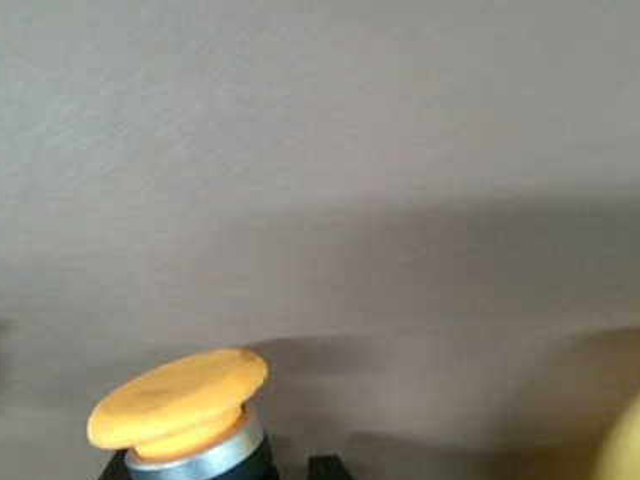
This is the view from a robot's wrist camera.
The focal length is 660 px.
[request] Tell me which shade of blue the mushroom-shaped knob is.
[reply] It isn't blue; it's yellow-orange.
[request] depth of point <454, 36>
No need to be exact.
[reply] Approximately 0.16 meters
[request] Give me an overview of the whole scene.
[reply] A rounded, mushroom-shaped knob with a metallic ring and a dark base sits at the lower left in front of a plain surface. Soft shadows spread across the lower part of the view, and part of a blurry, yellowish rounded thing shows at the lower right edge.
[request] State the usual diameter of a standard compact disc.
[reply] About 12 centimetres
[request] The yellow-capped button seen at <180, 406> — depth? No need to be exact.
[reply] Approximately 0.13 meters
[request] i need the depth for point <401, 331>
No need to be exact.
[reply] Approximately 0.17 meters
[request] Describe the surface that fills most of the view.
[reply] A plain grey surface with soft shadows
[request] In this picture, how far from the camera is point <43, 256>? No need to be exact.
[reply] Approximately 0.18 meters
